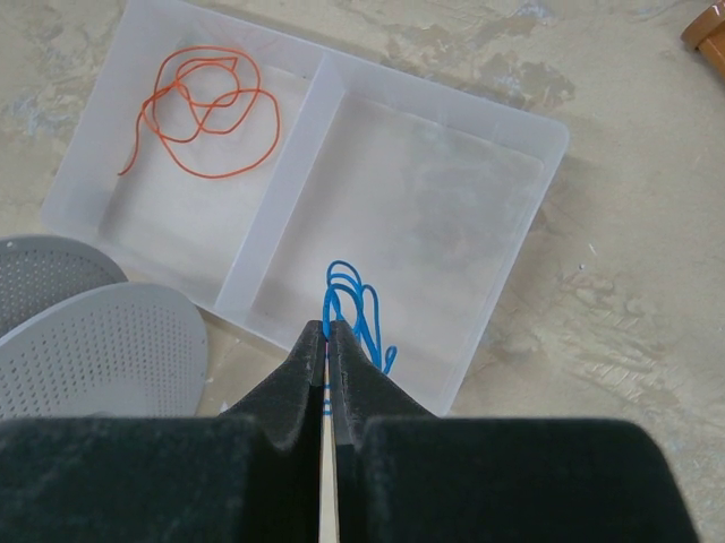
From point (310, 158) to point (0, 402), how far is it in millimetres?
227

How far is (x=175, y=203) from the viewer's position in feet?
1.172

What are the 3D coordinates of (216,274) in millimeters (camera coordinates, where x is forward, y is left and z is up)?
(347, 105, -2)

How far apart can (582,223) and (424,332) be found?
118mm

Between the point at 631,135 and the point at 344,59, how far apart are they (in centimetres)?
18.0

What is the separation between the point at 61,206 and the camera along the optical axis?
325mm

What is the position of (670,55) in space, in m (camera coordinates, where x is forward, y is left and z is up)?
(0.311, -0.187, 0.131)

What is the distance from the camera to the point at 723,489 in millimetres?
285

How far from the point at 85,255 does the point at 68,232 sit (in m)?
0.095

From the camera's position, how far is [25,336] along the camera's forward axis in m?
0.179

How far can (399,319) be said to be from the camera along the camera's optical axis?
323 mm

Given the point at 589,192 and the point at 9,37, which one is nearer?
the point at 589,192

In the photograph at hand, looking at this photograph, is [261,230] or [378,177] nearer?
[261,230]

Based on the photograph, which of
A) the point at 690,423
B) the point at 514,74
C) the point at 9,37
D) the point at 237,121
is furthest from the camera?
the point at 9,37

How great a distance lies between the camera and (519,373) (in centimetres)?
30.9

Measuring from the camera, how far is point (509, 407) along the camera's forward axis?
308mm

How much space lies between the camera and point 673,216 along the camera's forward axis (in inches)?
11.90
